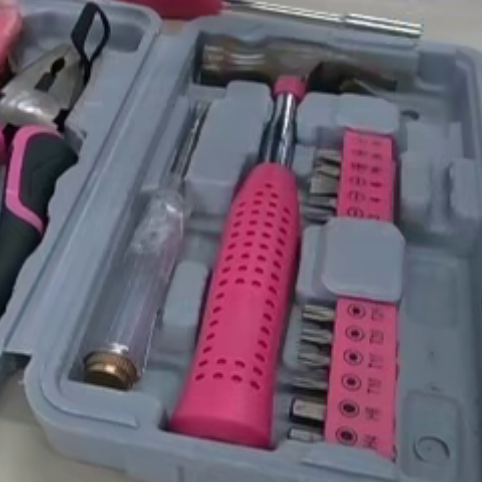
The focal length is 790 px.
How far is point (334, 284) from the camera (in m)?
0.211
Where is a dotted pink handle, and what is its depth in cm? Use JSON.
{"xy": [227, 402], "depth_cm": 18.4}
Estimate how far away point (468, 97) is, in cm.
28.7
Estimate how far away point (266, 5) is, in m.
0.368
